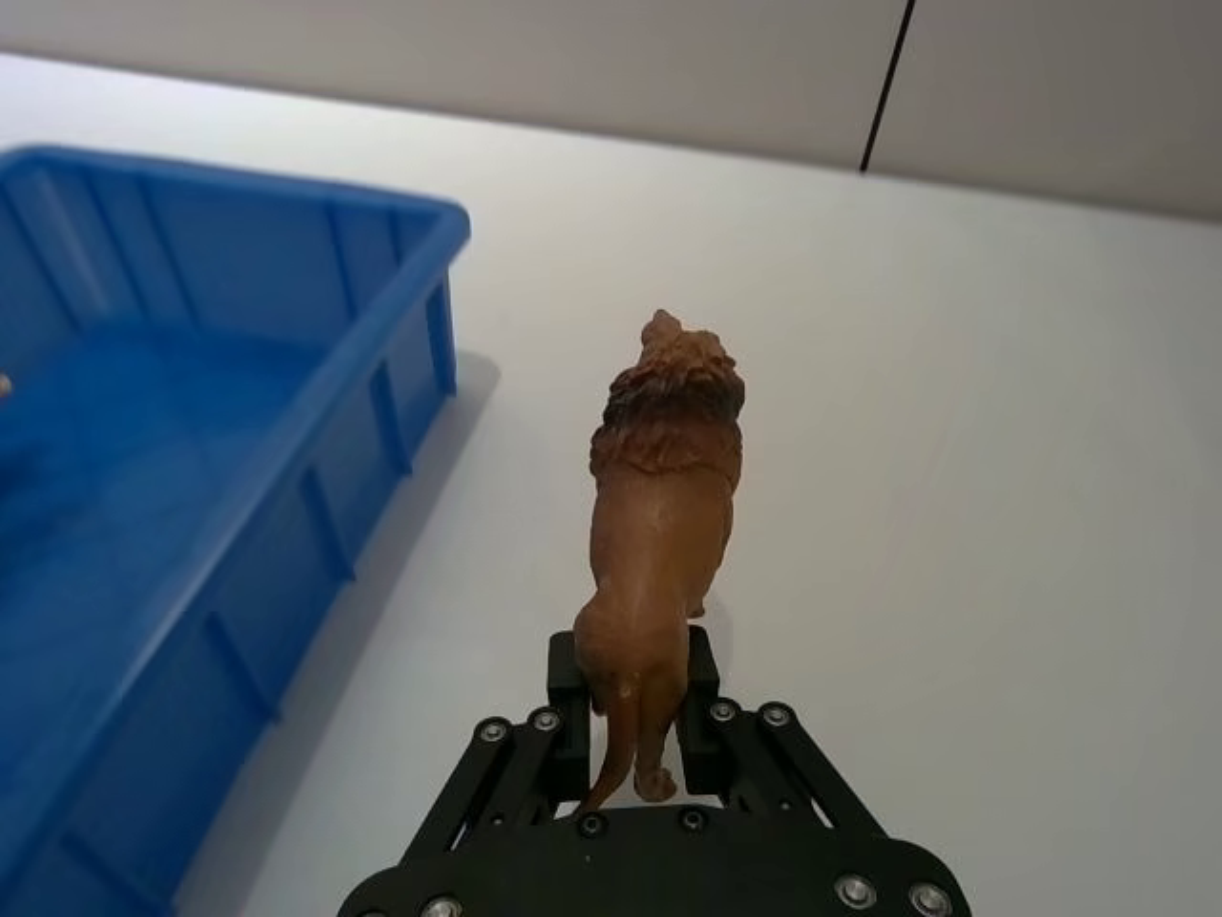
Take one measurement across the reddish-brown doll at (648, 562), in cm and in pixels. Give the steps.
True size ≈ 2.6 cm
Edge pixels: (591, 557), (717, 569)
Apparent size = √((717 - 591)² + (569 - 557)²) = 127 px
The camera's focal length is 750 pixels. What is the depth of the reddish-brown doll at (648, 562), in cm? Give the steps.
Distance from the camera = focal length · true size / apparent size = 750 · 2.6 / 127 = 15.4 cm
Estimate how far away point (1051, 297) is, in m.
0.385
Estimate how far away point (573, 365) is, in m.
0.324
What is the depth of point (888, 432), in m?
0.306
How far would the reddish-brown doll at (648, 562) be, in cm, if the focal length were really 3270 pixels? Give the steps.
Distance from the camera = focal length · true size / apparent size = 3270 · 2.6 / 127 = 66.9 cm
